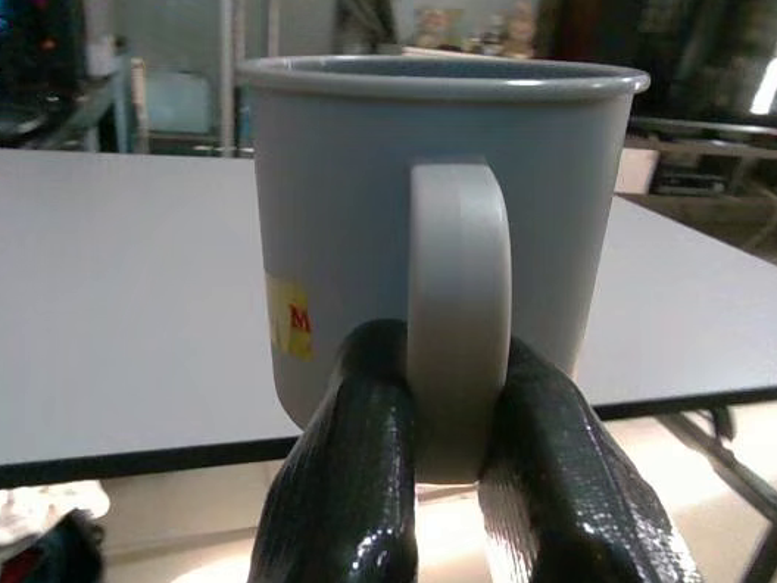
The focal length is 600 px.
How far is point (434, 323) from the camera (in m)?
0.073
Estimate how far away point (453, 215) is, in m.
0.077
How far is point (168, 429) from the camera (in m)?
0.294
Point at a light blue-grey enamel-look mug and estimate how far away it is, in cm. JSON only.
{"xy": [427, 243], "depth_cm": 7.4}
